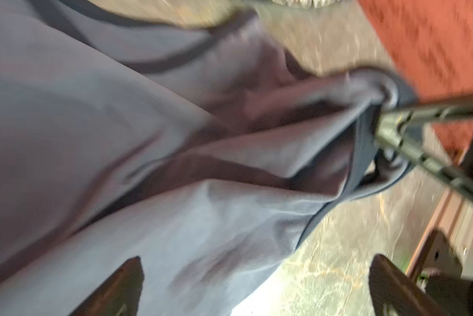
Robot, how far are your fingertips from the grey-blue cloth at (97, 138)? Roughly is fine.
19 cm
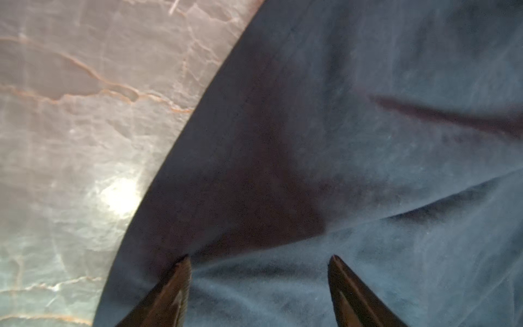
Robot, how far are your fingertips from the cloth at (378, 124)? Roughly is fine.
10 cm
